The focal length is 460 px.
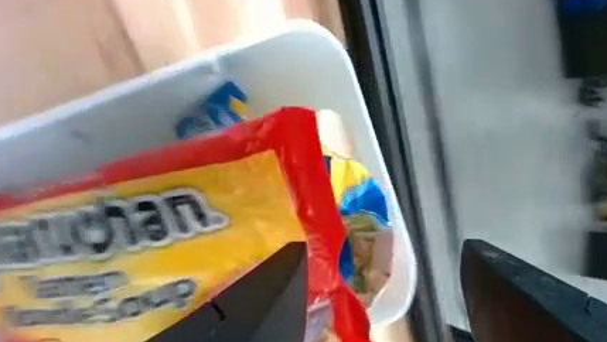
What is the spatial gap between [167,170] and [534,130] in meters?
2.33

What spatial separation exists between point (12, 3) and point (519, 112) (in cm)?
218.6

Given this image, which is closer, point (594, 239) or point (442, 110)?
point (442, 110)

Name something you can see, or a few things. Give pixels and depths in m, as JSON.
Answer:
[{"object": "yellow-and-red noodle packet", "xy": [112, 269], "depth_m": 0.133}]

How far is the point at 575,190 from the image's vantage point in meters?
2.45

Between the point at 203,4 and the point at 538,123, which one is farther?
the point at 538,123

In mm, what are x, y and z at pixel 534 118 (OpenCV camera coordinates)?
(1116, -259, 2130)

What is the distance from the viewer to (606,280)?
2508 millimetres

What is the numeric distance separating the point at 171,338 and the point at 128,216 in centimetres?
7.0

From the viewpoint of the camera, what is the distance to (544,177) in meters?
2.22

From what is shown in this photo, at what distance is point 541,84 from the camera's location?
2.16 m

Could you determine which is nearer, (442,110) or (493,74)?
(442,110)

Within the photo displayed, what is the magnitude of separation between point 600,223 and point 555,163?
2.351ft

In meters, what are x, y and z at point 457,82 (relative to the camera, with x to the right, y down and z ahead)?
(0.607, -0.348, 1.768)

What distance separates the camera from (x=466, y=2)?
1781 mm

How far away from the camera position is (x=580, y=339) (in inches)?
2.24

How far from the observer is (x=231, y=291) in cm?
7.9

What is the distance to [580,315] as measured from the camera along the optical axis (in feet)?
0.21
